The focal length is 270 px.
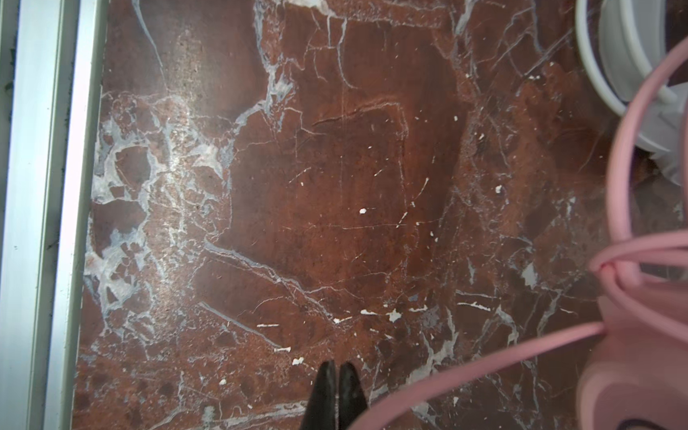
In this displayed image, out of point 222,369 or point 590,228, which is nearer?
point 222,369

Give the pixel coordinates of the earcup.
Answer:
(645, 392)

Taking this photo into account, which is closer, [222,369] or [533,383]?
[222,369]

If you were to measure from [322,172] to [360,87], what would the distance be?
63 mm

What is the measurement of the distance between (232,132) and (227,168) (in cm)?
2.3

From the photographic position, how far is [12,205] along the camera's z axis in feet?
0.52

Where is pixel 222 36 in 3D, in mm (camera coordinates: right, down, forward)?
(-79, -109, 174)

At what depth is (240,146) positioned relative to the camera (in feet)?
0.60

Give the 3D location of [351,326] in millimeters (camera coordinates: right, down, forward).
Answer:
(5, 82, 211)

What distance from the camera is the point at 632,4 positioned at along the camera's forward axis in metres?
0.18

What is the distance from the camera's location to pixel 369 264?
0.687 ft

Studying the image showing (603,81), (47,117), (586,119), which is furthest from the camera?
(586,119)

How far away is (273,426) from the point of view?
20.5cm

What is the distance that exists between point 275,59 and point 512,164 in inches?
7.79

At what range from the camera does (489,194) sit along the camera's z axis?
8.87 inches

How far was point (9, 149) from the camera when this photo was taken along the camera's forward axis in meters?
0.15

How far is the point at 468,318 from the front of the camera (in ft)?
0.76

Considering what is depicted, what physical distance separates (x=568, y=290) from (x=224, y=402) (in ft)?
0.99
